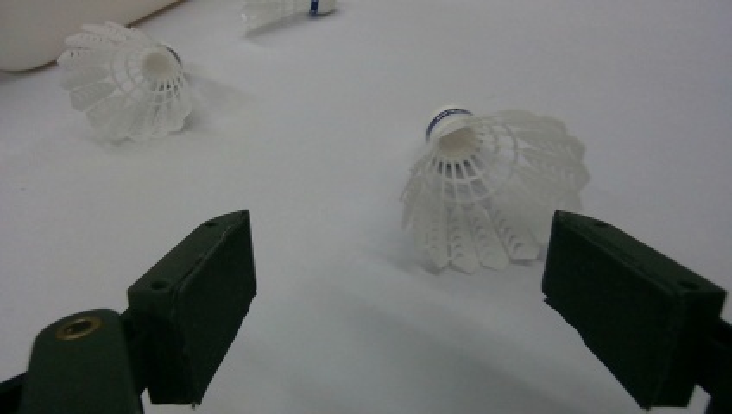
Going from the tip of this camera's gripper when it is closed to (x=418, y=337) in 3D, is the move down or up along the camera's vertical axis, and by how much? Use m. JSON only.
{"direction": "down", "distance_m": 0.038}

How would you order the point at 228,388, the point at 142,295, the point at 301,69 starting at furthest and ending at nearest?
the point at 301,69 > the point at 228,388 > the point at 142,295

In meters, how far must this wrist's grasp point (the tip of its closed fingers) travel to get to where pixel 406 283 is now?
0.039

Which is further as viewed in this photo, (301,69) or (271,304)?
(301,69)

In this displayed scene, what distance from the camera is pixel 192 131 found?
221 millimetres

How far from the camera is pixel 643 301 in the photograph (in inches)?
2.65

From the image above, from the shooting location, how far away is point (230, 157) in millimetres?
202

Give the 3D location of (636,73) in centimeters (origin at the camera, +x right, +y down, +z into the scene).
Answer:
(16.2, -8.0, 22.2)

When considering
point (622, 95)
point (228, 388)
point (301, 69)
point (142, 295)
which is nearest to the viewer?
point (142, 295)

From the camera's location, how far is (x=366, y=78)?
244 millimetres

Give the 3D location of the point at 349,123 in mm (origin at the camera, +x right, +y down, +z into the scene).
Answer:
(-9, -47, 213)

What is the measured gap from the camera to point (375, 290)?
14.2cm

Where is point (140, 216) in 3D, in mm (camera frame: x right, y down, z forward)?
(-107, 5, 179)

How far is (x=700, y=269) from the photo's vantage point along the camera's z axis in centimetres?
13.6

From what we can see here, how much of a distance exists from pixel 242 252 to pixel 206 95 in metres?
0.193

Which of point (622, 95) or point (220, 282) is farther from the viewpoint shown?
point (622, 95)

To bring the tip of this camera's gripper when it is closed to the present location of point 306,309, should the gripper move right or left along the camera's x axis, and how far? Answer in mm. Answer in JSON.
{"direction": "left", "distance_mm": 31}

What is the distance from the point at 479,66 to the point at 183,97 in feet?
0.620

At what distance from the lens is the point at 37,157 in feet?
0.711

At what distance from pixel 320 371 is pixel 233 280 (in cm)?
5.6

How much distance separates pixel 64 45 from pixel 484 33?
325 mm

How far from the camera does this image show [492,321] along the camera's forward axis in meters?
0.130

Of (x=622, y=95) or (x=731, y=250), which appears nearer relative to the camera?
(x=731, y=250)

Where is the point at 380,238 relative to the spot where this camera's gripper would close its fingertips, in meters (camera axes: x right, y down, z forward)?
(-0.002, 0.007, 0.045)

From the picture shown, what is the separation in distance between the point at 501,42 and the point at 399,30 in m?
0.076

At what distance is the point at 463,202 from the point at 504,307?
1.98 inches

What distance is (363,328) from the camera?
0.434ft
